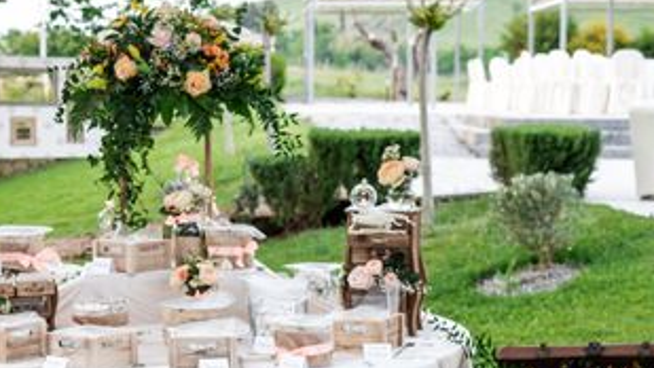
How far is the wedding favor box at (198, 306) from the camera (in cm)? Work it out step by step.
Edges: (161, 313), (235, 301)
Physical size ≈ 22.9 cm
Size in the image = √((235 - 161)² + (313 - 301)²) = 75 px
Focal length ≈ 1450 px
Distance = focal length × physical size / size in the image = 1450 × 22.9 / 75 = 442.7 cm
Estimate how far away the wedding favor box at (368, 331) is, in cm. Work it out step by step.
Edges: (332, 327), (403, 327)
Physical size ≈ 21.9 cm
Size in the image = 403 - 332 = 71 px
Distance = focal length × physical size / size in the image = 1450 × 21.9 / 71 = 447.3 cm
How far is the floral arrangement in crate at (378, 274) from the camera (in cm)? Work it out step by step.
Edges: (345, 280), (419, 275)
Physical size ≈ 23.1 cm
Size in the image = √((419 - 345)² + (280 - 275)²) = 74 px
Distance = focal length × physical size / size in the image = 1450 × 23.1 / 74 = 452.6 cm
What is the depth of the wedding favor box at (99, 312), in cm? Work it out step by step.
Edges: (71, 312), (128, 314)
Physical size ≈ 17.4 cm
Size in the image = √((128 - 71)² + (314 - 312)²) = 57 px
Distance = focal length × physical size / size in the image = 1450 × 17.4 / 57 = 442.6 cm
